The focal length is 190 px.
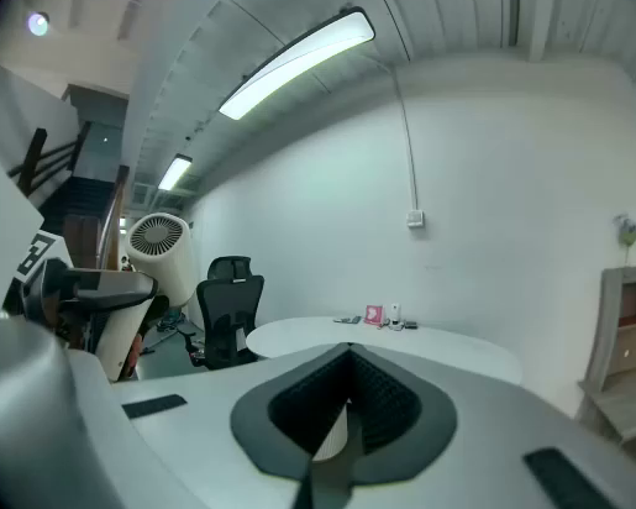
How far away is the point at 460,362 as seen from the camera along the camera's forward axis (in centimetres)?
46.5

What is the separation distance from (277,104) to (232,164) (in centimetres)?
113.3

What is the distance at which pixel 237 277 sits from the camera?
1.33 metres

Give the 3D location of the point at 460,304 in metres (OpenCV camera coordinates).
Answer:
(0.696, 0.254, 0.746)

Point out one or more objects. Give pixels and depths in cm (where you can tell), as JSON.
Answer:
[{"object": "hair dryer", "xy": [158, 250]}, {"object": "table", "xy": [384, 337], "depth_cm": 77.8}]

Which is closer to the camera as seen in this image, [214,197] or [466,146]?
[466,146]

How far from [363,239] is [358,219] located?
132 millimetres

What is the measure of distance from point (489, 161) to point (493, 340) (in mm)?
920

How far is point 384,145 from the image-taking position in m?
1.03

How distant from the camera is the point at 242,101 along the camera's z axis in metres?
1.16

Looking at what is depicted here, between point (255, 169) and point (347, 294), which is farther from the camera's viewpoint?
point (255, 169)

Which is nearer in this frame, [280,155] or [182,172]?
[280,155]

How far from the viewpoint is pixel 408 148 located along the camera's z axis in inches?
36.77

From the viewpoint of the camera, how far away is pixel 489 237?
66.7 centimetres

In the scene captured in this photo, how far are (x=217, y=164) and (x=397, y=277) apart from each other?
3165mm

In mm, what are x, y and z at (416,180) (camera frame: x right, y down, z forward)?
(539, -416, 905)

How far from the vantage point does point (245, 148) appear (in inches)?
86.15

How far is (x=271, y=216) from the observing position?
170.3cm
